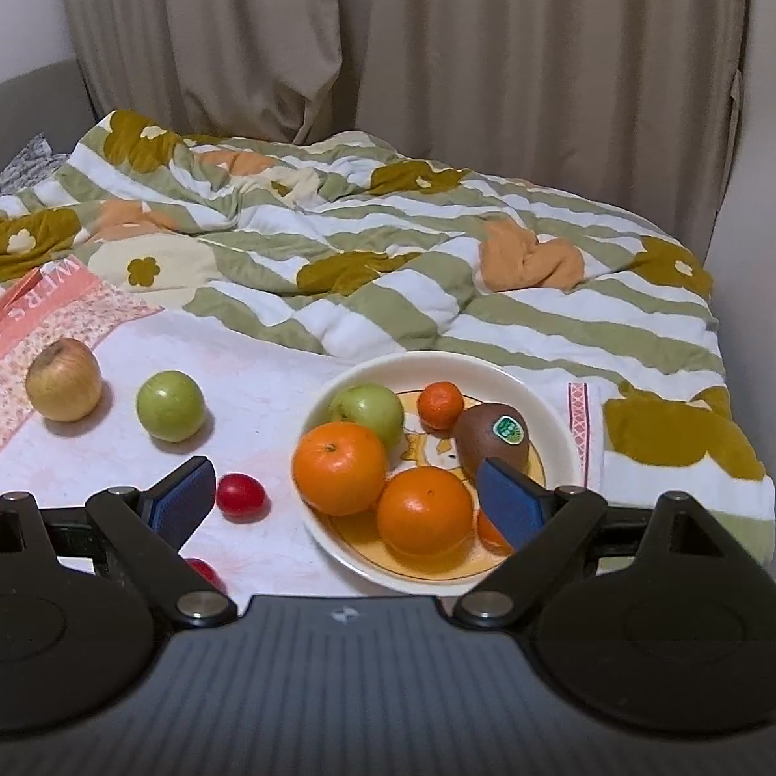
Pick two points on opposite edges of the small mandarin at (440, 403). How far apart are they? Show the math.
Actual size ≈ 4.0 cm
Endpoints: (426, 430), (451, 383)
Size in pixels = √((451 − 426)² + (430 − 383)²) = 53 px
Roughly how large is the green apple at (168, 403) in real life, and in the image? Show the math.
Actual size ≈ 5.7 cm
Endpoints: (150, 376), (192, 438)
Size in pixels = √((192 − 150)² + (438 − 376)²) = 75 px
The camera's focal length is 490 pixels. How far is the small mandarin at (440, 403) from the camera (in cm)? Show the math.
Depth = focal length × actual size / size in pixels = 490 × 4.0 / 53 = 37.0 cm
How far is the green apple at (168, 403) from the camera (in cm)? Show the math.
Depth = focal length × actual size / size in pixels = 490 × 5.7 / 75 = 37.2 cm
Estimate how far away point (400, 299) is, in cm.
72.9
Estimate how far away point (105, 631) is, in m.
0.047
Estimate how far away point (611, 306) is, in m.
0.764
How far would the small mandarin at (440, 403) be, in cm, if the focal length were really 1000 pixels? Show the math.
Depth = focal length × actual size / size in pixels = 1000 × 4.0 / 53 = 75.5 cm
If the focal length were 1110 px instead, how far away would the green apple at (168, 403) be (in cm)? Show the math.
Depth = focal length × actual size / size in pixels = 1110 × 5.7 / 75 = 84.4 cm
